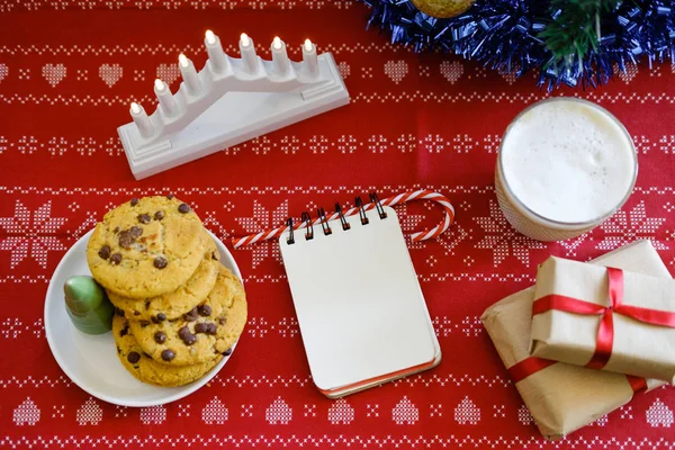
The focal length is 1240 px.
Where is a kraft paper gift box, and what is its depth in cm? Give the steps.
Location: (561, 380)
Opposite edges: (532, 416), (640, 241)
Size in the image = sqrt((640 - 532)^2 + (416 - 241)^2) = 206 px
Actual size ≈ 12.2 cm
Depth = focal length * actual size / size in the image = 1240 * 12.2 / 206 = 73.4 cm
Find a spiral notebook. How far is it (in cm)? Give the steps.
Location: (358, 302)
Opposite edges: (333, 221), (380, 383)
Size in the image = sqrt((380 - 333)^2 + (383 - 221)^2) = 169 px
Actual size ≈ 10.4 cm
Depth = focal length * actual size / size in the image = 1240 * 10.4 / 169 = 76.3 cm
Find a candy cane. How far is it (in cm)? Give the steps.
Location: (369, 206)
Opposite edges: (232, 240), (450, 206)
Size in the image = sqrt((450 - 232)^2 + (240 - 206)^2) = 221 px
Actual size ≈ 13.8 cm
Depth = focal length * actual size / size in the image = 1240 * 13.8 / 221 = 77.4 cm
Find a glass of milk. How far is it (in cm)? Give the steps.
Location: (564, 169)
Opposite edges: (511, 224), (613, 116)
Size in the image = sqrt((613 - 511)^2 + (224 - 116)^2) = 149 px
Actual size ≈ 8.9 cm
Depth = focal length * actual size / size in the image = 1240 * 8.9 / 149 = 74.1 cm
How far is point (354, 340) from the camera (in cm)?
75.6
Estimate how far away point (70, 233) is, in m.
0.779
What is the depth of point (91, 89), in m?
0.800
